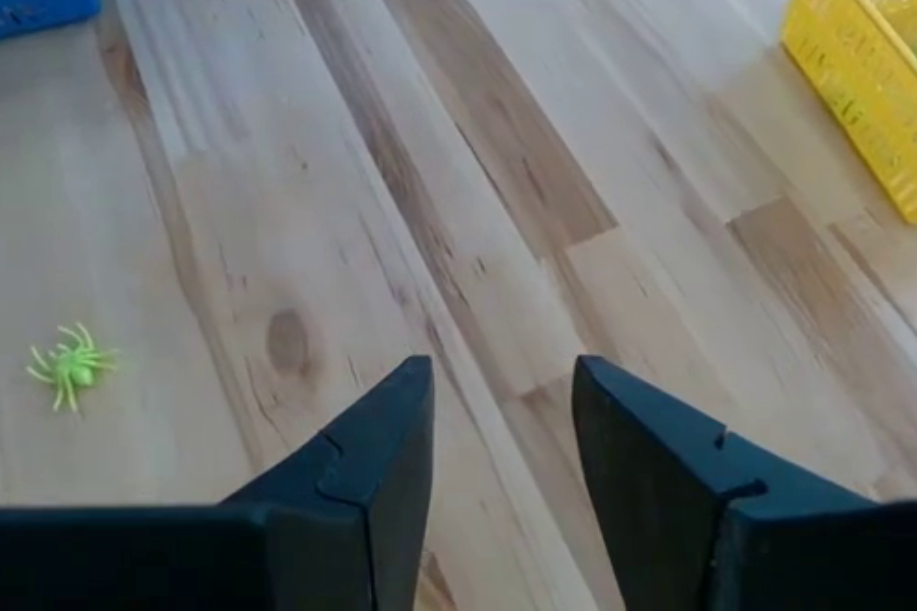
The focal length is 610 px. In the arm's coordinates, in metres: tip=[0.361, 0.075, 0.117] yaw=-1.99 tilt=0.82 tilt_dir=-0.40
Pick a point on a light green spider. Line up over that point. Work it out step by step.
Light green spider: pixel (75, 368)
Spot straight below the gripper: (489, 479)
Error right in the image ≈ -0.162 m
Error up in the image ≈ 0.040 m
Image right, in the arm's axes = (cos(yaw), sin(yaw)) = (cos(-1.99), sin(-1.99)) = (-0.407, -0.913)
Image up, in the arm's axes = (-sin(yaw), cos(yaw)) = (0.913, -0.407)
Move = error right × image right + error up × image up = -0.162 × (-0.407, -0.913) + 0.040 × (0.913, -0.407) = (0.102, 0.132) m
Goal = tip + move = (0.361, 0.075) + (0.102, 0.132) = (0.463, 0.207) m
Length of the move = √(0.102² + 0.132²) = 0.167 m
Already lined up (within 0.02 m)? 0.167 ≥ 0.02, so no
